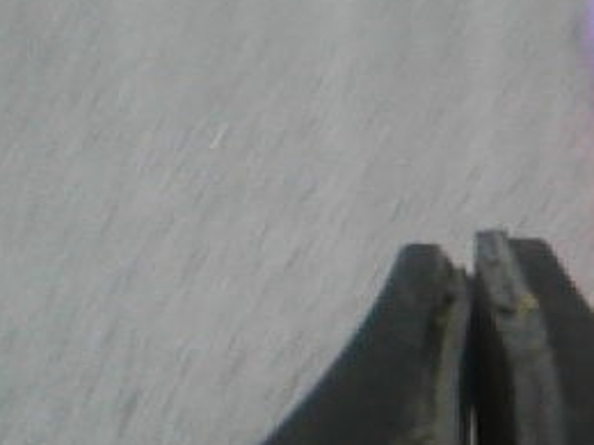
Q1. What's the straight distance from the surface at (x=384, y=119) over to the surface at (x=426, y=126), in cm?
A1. 1.7cm

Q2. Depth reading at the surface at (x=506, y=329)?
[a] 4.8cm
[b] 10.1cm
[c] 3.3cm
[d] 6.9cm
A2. [b]

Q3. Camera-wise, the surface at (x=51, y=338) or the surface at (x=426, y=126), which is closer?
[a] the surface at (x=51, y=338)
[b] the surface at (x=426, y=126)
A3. [a]

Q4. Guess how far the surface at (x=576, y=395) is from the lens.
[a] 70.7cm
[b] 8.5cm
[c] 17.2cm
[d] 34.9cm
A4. [b]

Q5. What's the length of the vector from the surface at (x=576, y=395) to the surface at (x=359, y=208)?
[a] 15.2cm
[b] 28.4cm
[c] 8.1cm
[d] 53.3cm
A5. [b]

